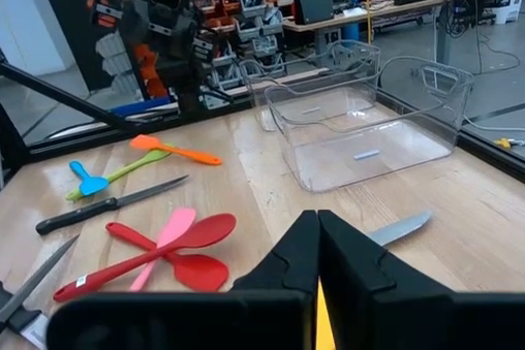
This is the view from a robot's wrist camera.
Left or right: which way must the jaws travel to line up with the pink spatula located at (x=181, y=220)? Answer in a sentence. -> To reach the pink spatula located at (x=181, y=220), the hand has to go left.
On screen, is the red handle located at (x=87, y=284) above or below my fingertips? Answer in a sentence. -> The red handle located at (x=87, y=284) appears below the fingertips in the picture.
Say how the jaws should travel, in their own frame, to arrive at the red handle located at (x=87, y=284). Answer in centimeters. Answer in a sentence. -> In the end effector's own frame, reaching the red handle located at (x=87, y=284) takes a move of 21.2cm left, 17.9cm down and 18.1cm forward.
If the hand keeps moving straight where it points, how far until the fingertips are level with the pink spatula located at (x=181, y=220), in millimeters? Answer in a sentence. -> To be level with the pink spatula located at (x=181, y=220), the gripper must still advance 265mm.
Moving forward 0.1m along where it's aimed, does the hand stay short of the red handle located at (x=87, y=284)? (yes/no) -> yes
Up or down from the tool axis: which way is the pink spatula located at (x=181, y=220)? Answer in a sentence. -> To aim directly at the pink spatula located at (x=181, y=220), the end effector must shift, in its own frame, down.
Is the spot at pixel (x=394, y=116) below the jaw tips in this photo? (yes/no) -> No.
